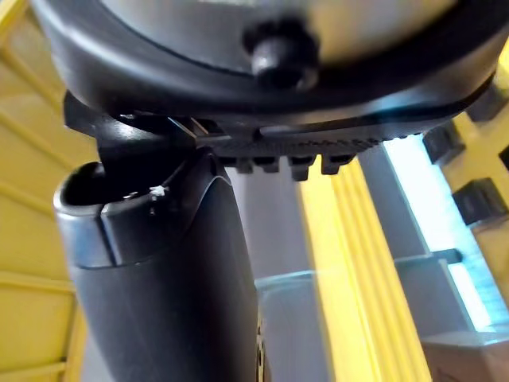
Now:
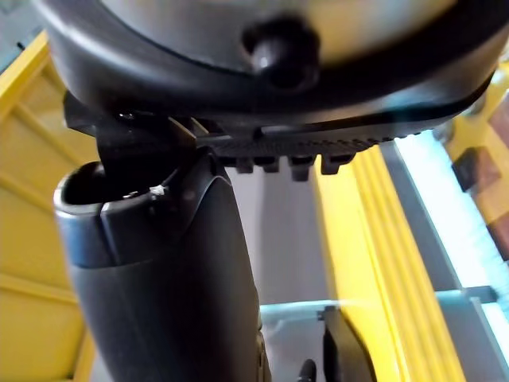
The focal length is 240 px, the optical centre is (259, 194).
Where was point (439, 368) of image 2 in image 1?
[388, 302]
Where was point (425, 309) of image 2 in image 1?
[376, 255]
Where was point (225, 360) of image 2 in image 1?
on the gripper
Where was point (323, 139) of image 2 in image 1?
on the gripper
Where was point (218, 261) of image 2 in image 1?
on the gripper
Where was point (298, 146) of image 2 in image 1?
on the gripper
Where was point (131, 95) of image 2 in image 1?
on the gripper
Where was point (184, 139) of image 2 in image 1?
on the gripper
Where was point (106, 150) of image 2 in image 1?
on the gripper
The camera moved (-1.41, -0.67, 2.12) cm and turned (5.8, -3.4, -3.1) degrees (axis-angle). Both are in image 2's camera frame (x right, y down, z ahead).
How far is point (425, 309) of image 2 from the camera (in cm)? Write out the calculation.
Match in image 1: (376, 255)
Lens distortion: small
Corrected for the turn = (376, 255) rotated by (-5.8, 3.4, 3.1) degrees = (394, 291)
Disparity in x = 394 − 425 = -31 px
Pixels from centre = 394 − 259 = 135 px
Depth = (focal length × move right − pixels from centre × move ahead) / disparity = (240 × (-1.41) − 135 × 2.12) / (-31) = (-338.4 − 286.2) / (-31) = -624.6 / (-31) = 20.1 cm
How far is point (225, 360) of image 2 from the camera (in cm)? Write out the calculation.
Match in image 1: it moves with the camera, so can't triangulate
Estimated depth ≈ 7.4 cm
